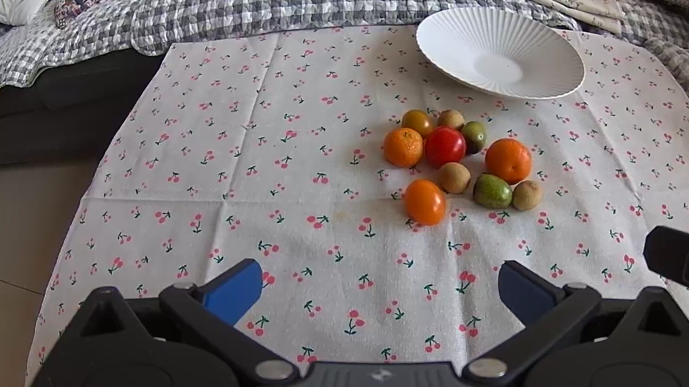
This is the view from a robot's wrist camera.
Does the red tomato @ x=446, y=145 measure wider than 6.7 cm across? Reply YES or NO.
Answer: NO
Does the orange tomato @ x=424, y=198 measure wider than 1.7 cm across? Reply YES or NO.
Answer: YES
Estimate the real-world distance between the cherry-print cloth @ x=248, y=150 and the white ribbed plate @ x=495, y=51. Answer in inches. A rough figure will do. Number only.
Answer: 13
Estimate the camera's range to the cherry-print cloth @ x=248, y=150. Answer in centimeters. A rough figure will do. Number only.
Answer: 35
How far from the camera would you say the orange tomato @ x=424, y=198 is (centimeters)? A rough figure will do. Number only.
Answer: 29
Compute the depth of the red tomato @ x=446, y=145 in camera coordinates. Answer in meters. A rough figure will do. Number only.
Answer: 0.32
